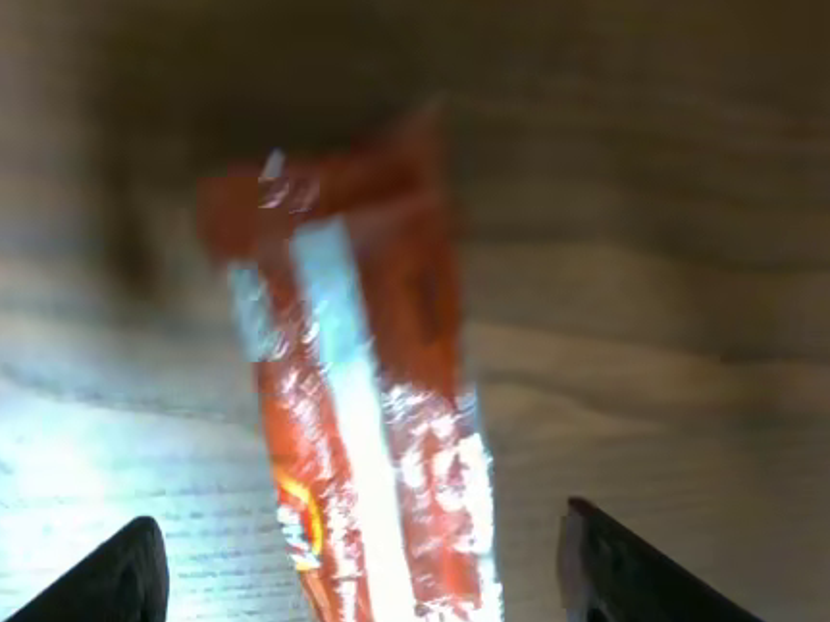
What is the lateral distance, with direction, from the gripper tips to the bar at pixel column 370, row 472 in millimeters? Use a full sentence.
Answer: The lateral move that lines the hand up with the bar at pixel column 370, row 472 is 5 mm right.
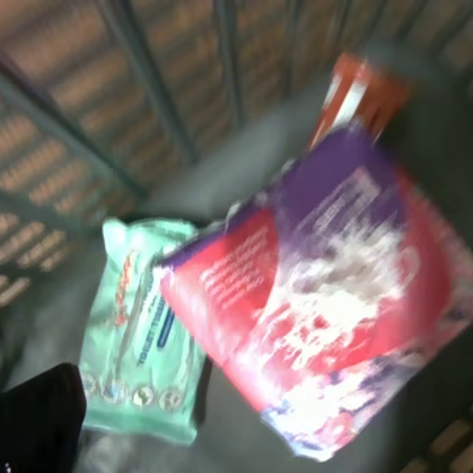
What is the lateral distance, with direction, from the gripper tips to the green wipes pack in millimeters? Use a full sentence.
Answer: The lateral move that lines the hand up with the green wipes pack is 77 mm left.
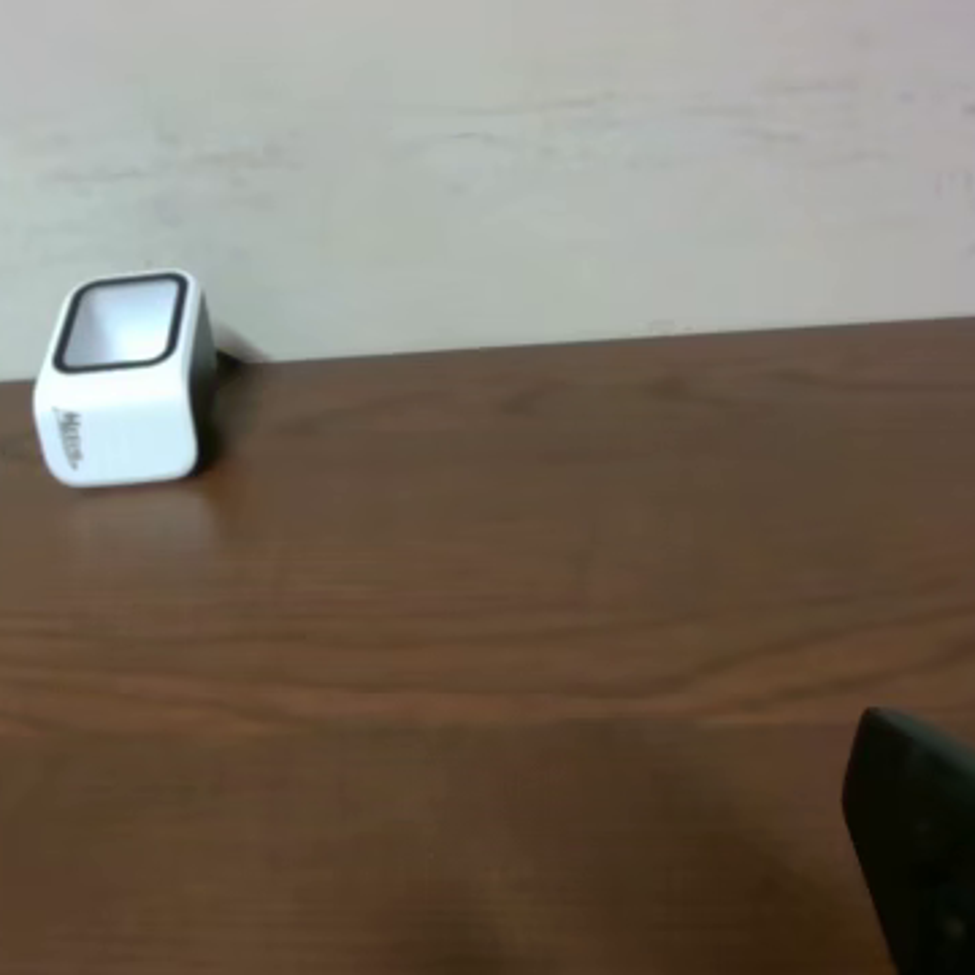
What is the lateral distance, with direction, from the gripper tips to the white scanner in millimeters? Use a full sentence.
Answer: The lateral move that lines the hand up with the white scanner is 142 mm left.
